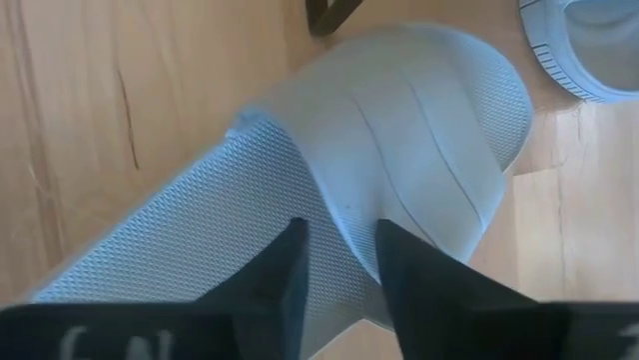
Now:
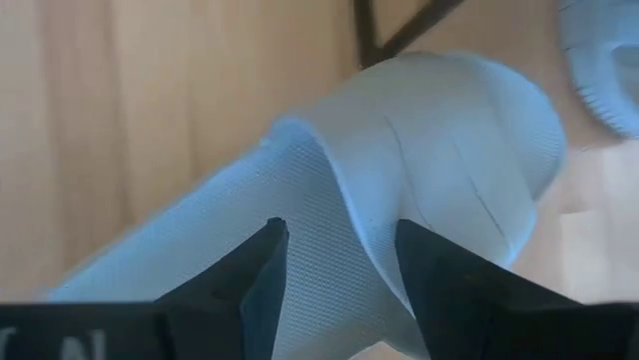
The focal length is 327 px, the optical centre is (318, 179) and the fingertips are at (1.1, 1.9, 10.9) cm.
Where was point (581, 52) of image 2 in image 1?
[537, 10]
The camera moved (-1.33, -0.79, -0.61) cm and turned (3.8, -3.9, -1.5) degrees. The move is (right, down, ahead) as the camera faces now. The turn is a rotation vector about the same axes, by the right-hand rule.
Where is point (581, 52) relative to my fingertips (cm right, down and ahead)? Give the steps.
In image 1: (537, 10)
Lens distortion: small
Corrected for the turn = (537, 10) rotated by (-3.8, 3.9, 1.5) degrees = (567, 35)
Shift in y = 35 - 52 = -17 px
Pixels from centre = 35 - 179 = -144 px
Depth = (focal length * move down - pixels from centre * move ahead) / shift = (327 * (-0.79) - (-144) * (-0.61)) / (-17) = (-258.33 - 87.84) / (-17) = -346.17 / (-17) = 20.4 cm
Right of the camera ≈ 16.7 cm
Down from the camera ≈ -8.0 cm
From the fingertips = (right, down, depth) - fingertips = (16.7, -8.0, 20.4) - (1.1, 1.9, 10.9) = (15.6, -9.9, 9.5) cm
Would closing now pinch that exact spot? no
